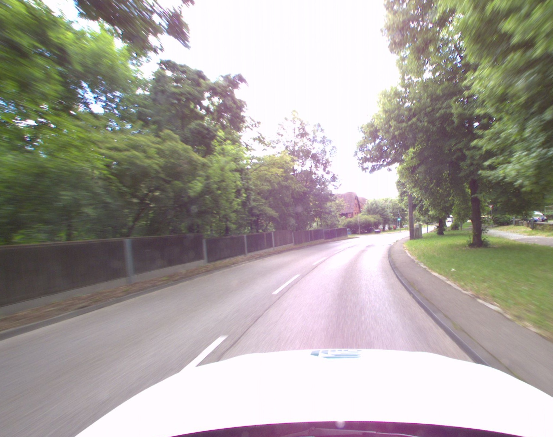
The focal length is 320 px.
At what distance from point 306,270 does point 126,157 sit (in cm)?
668

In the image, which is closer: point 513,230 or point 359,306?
point 359,306

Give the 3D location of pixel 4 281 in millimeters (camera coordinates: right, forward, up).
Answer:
(-4365, 6057, -1045)

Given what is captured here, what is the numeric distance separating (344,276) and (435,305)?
460 centimetres

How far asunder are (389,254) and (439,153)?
6064 mm

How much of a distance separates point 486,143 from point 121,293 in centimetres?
999

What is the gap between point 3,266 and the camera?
6037 millimetres

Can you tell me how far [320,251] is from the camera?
68.2ft

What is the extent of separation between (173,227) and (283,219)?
12493 millimetres

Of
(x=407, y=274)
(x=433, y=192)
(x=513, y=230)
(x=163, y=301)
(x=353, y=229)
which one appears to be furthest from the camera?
(x=353, y=229)

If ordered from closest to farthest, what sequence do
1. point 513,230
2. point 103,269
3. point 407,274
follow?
point 103,269
point 407,274
point 513,230

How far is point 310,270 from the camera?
11594mm

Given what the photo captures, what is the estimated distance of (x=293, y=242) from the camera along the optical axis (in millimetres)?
23846

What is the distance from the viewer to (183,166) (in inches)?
436

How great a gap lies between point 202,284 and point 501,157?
9026mm

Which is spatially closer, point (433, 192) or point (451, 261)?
point (451, 261)

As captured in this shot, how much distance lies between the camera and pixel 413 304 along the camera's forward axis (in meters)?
5.80

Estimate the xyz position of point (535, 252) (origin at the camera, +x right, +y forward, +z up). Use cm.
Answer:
(895, 949, -114)

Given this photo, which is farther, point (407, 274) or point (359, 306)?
point (407, 274)

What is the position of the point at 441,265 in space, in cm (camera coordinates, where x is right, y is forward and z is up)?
(519, 914, -146)

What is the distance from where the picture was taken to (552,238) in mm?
15549

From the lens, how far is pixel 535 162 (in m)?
5.74

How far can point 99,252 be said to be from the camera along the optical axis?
799 cm
